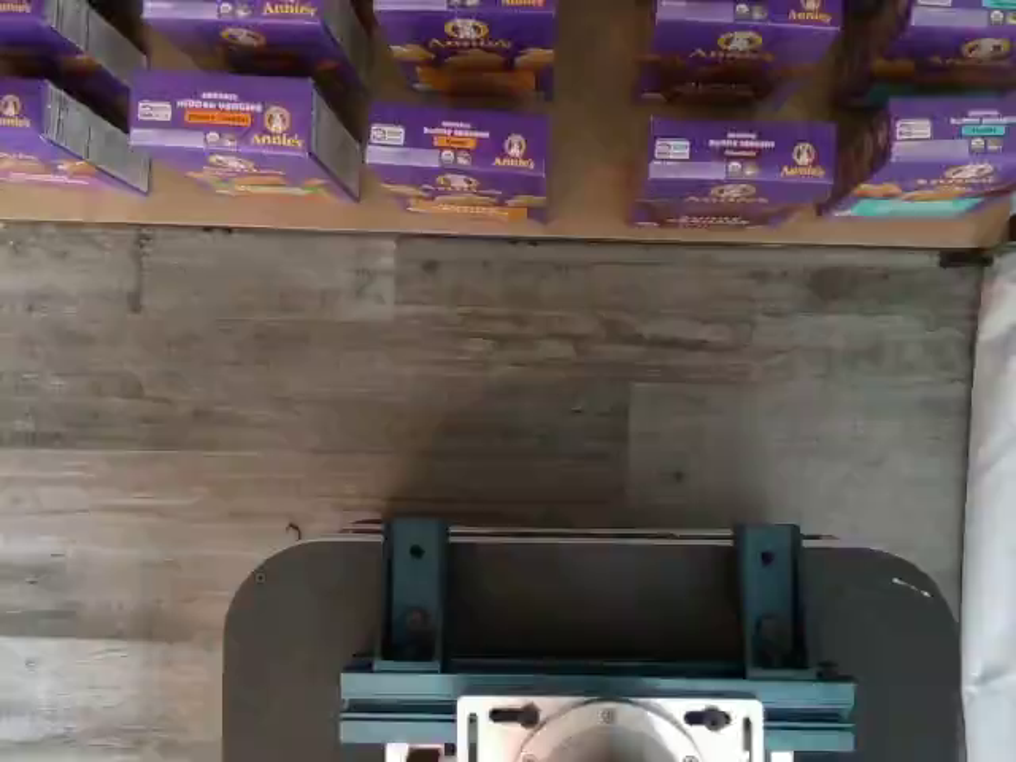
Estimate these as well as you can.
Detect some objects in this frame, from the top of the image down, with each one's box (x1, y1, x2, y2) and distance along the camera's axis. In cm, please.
- purple snack box: [375, 0, 557, 98], 79.4 cm
- purple snack box: [640, 0, 843, 102], 77.1 cm
- purple snack box: [0, 0, 148, 127], 79.1 cm
- purple snack box: [838, 0, 1016, 97], 75.4 cm
- purple snack box: [130, 71, 362, 198], 72.7 cm
- purple snack box: [0, 78, 149, 194], 74.6 cm
- purple snack box: [829, 97, 1016, 219], 71.6 cm
- purple snack box: [367, 105, 549, 221], 72.5 cm
- purple snack box: [633, 117, 835, 229], 71.8 cm

